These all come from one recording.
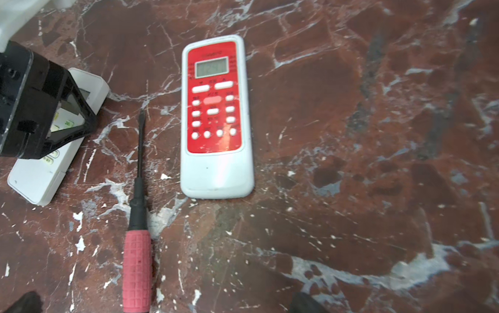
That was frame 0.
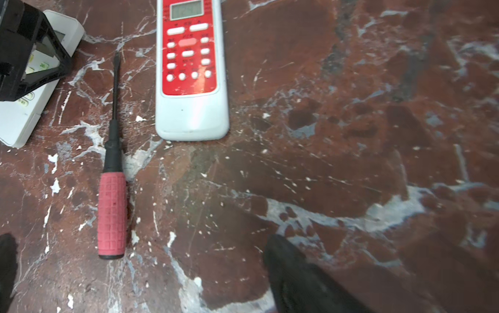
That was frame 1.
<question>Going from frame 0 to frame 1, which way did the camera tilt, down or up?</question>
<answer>down</answer>
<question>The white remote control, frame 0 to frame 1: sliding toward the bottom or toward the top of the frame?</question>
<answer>toward the top</answer>
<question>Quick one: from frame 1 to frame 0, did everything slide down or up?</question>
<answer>down</answer>
